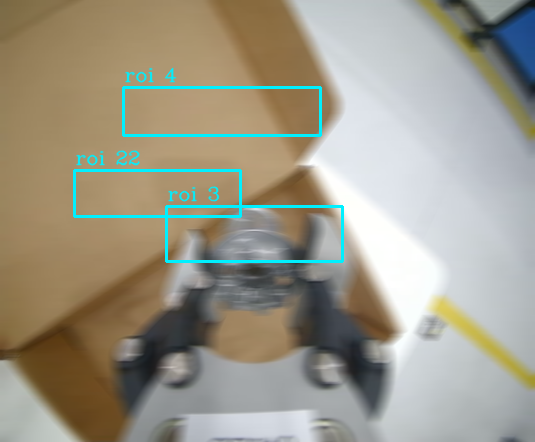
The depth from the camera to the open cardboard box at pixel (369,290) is 21.0 cm.
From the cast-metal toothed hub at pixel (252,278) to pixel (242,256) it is 2.1 cm.
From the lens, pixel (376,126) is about 89.4 cm away.
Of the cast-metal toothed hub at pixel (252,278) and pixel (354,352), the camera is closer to pixel (354,352).
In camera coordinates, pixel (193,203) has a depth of 16.7 cm.
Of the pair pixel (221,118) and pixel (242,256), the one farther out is pixel (221,118).
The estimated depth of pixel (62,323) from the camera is 18.0 cm.
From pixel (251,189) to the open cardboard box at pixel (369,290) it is 16.5 cm.
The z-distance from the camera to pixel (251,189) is 17.5 cm.
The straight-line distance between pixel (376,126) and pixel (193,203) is 102.0 cm.
